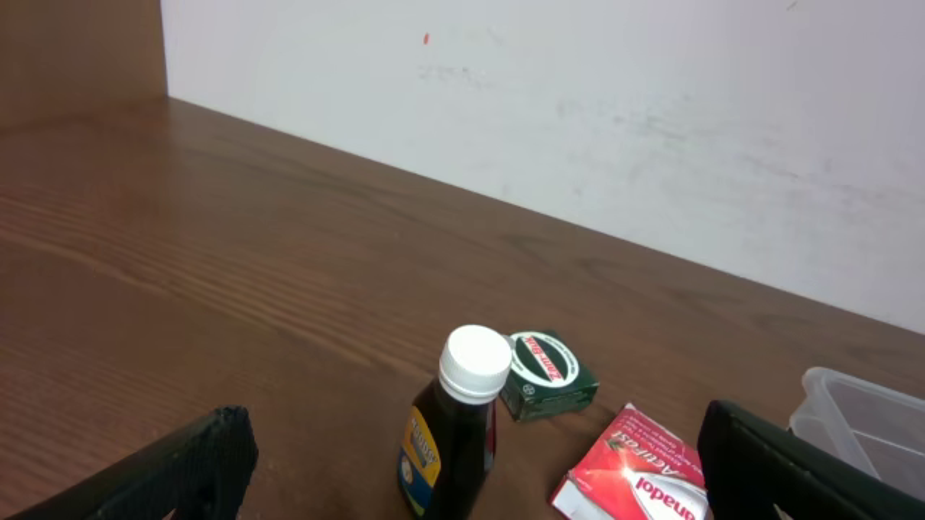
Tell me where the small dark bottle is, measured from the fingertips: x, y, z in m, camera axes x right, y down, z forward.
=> (-0.007, 0.046, 0.112)
